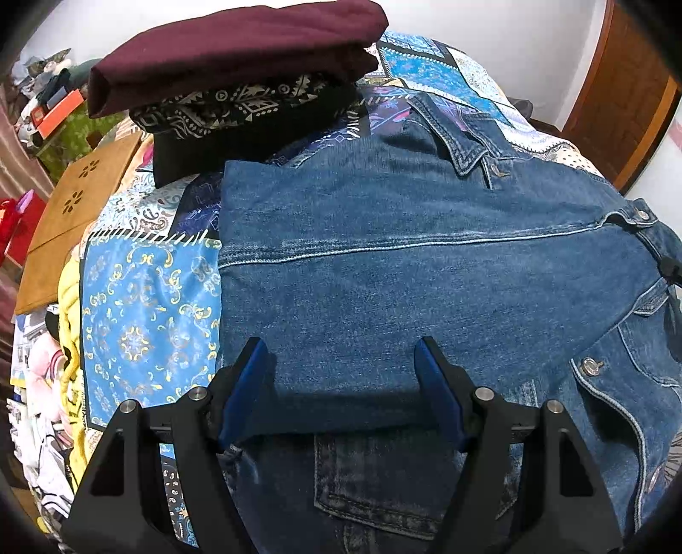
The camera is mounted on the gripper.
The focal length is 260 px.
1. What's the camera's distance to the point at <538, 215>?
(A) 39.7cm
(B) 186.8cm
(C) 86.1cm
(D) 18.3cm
(D) 18.3cm
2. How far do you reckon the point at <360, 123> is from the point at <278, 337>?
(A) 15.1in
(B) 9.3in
(B) 9.3in
